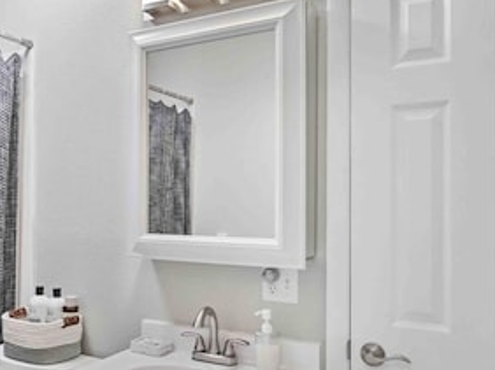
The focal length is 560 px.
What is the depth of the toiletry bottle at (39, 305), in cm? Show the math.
Edge pixels: (38, 285), (38, 322)
Real size ≈ 13.9 cm
Size in the image = 322 - 285 = 37 px
Distance = focal length × real size / size in the image = 560 × 13.9 / 37 = 210.4 cm
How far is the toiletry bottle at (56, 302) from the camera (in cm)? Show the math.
Edge pixels: (56, 286), (55, 321)
Real size ≈ 12.9 cm
Size in the image = √((56 - 55)² + (321 - 286)²) = 35 px
Distance = focal length × real size / size in the image = 560 × 12.9 / 35 = 206.4 cm
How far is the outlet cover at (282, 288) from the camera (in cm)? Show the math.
Edge pixels: (261, 286), (299, 286)
Real size ≈ 11.7 cm
Size in the image = 299 - 261 = 38 px
Distance = focal length × real size / size in the image = 560 × 11.7 / 38 = 172.4 cm
